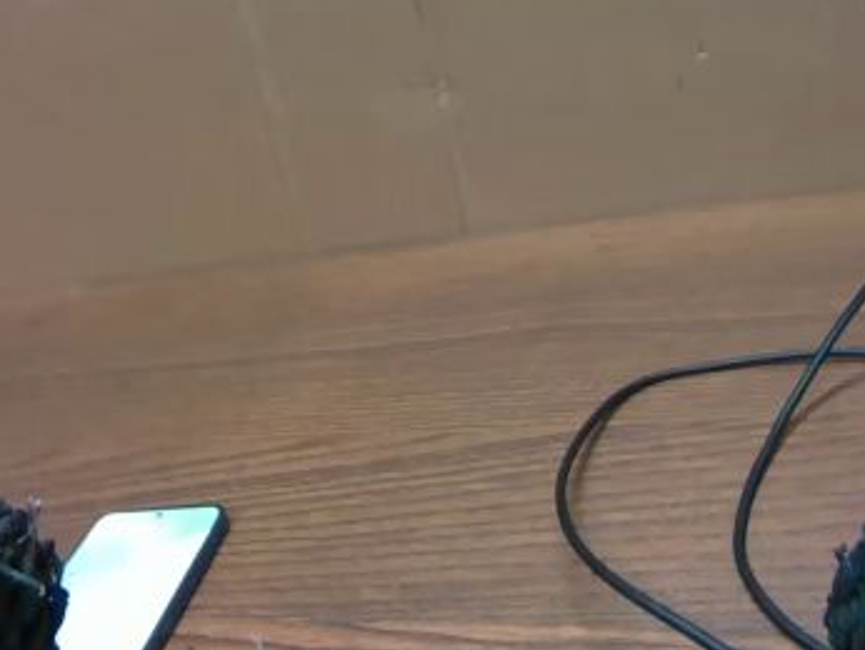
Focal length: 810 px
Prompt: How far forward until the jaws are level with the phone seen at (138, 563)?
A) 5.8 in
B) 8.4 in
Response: B

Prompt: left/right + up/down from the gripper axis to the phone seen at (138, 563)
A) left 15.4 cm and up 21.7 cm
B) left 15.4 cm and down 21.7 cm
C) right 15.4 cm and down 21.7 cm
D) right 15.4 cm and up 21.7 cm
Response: B

